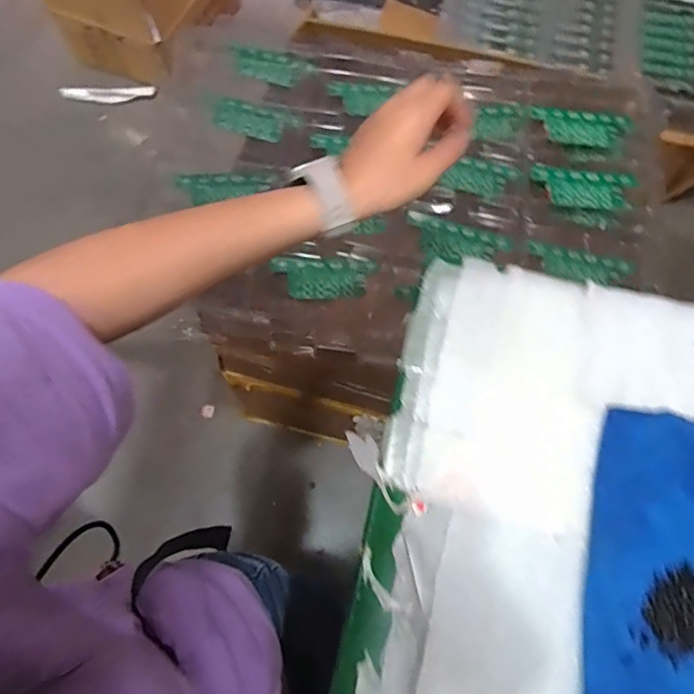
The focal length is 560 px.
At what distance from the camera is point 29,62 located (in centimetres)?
152.2

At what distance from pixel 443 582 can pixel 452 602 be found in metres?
0.012

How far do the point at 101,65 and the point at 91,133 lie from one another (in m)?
0.167

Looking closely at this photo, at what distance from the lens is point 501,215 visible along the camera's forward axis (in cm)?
73.3

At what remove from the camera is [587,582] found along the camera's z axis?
1.063 ft

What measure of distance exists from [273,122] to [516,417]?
0.590 metres

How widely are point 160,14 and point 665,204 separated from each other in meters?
1.269

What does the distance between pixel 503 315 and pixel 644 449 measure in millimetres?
122

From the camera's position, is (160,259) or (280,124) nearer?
(160,259)

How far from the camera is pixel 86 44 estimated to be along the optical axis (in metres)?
1.409

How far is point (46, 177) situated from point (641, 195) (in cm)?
140.1

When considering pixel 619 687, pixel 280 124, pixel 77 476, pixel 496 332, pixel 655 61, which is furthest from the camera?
pixel 655 61

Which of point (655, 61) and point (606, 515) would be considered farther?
point (655, 61)

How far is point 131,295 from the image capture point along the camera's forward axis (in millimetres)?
366

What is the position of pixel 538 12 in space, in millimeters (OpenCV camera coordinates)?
(420, -730, 1233)

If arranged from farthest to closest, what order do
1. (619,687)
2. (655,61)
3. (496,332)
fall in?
(655,61) → (496,332) → (619,687)

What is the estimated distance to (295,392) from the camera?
0.919 metres

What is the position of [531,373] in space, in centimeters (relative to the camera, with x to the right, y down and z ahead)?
(12.1, 1.8, 36.8)

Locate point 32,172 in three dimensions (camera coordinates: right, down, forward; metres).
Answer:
(-0.807, -0.448, 1.467)

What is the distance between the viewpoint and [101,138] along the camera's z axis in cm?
149.5

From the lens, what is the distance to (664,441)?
13.75 inches

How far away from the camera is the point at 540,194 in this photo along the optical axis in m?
0.723
